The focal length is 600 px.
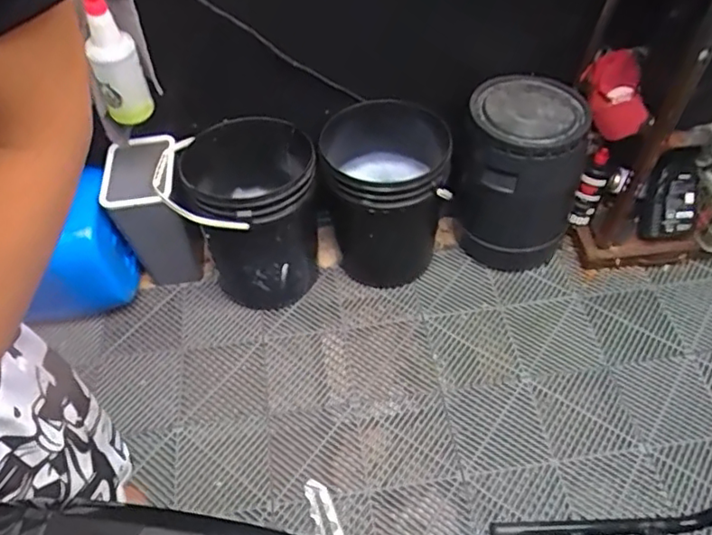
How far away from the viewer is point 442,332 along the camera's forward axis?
1487mm

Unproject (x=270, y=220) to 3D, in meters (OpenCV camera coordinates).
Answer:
(-0.184, -0.100, 1.299)

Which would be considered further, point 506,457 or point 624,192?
point 624,192

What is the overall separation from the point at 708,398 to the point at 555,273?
17.68 inches

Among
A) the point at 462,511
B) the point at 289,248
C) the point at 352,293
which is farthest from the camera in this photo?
the point at 352,293

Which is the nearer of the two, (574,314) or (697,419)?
(697,419)

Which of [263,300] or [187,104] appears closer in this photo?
[187,104]

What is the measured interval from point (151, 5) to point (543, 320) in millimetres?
1126

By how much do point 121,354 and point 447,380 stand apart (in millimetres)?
784

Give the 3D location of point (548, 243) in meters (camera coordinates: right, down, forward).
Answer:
(0.456, -0.057, 1.425)

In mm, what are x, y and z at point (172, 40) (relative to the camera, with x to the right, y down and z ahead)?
(-371, -459, 1216)

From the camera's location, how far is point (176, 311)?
1531mm

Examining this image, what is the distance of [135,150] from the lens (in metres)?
1.390

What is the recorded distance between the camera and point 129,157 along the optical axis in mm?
1379

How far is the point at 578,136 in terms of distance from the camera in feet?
4.132

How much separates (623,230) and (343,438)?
0.869 m

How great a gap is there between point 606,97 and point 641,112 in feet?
0.263

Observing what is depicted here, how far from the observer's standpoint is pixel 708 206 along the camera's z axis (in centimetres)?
142.9

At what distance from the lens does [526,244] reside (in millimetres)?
1449

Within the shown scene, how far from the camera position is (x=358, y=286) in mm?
1581

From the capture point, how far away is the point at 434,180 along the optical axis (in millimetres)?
1269

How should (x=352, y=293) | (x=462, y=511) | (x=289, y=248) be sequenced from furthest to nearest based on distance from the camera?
(x=352, y=293) → (x=289, y=248) → (x=462, y=511)

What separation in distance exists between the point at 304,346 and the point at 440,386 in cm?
33.8
